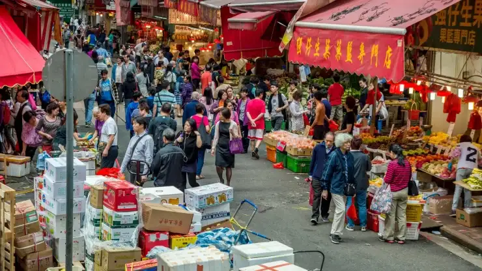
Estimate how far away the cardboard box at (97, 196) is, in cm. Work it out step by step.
Edges: (97, 184), (96, 208)
Physical size ~ 30.3 cm
Apparent size = sqrt((97 - 96)**2 + (208 - 184)**2) = 24 px
Focal length ~ 690 px
Depth = focal length * physical size / apparent size = 690 * 30.3 / 24 = 871.1 cm
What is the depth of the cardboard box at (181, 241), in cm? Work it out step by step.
Edges: (169, 242), (196, 240)
Physical size ~ 33.5 cm
Apparent size = sqrt((196 - 169)**2 + (242 - 240)**2) = 27 px
Depth = focal length * physical size / apparent size = 690 * 33.5 / 27 = 856.1 cm
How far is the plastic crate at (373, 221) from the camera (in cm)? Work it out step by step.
Edges: (368, 210), (377, 232)
Physical size ~ 43.7 cm
Apparent size = sqrt((377 - 368)**2 + (232 - 210)**2) = 24 px
Depth = focal length * physical size / apparent size = 690 * 43.7 / 24 = 1256.4 cm
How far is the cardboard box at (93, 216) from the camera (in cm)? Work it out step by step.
Edges: (87, 204), (98, 225)
Physical size ~ 30.6 cm
Apparent size = sqrt((98 - 87)**2 + (225 - 204)**2) = 24 px
Depth = focal length * physical size / apparent size = 690 * 30.6 / 24 = 879.8 cm
